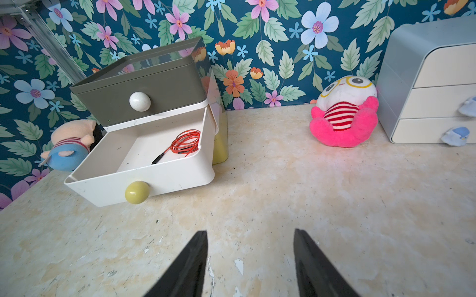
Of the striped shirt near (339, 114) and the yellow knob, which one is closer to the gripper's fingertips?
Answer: The yellow knob
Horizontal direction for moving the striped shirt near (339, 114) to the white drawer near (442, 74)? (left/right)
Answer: Right
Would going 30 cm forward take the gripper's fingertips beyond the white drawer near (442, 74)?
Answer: Yes
